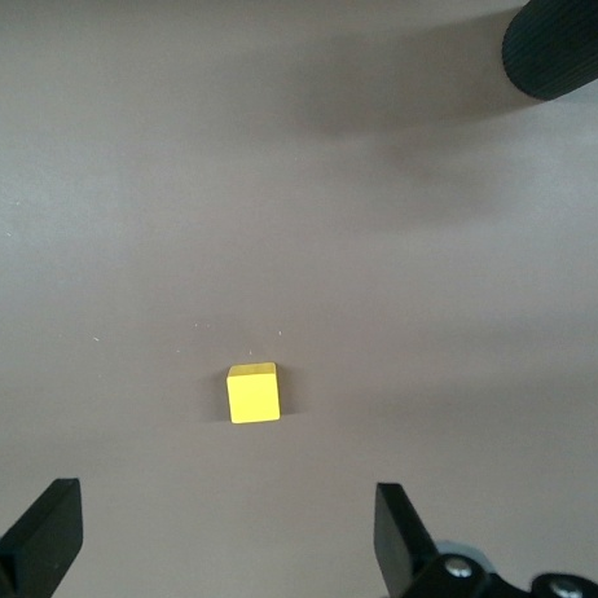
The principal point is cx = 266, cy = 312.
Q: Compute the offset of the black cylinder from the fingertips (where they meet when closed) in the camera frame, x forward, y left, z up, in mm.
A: [222, -242, 268]
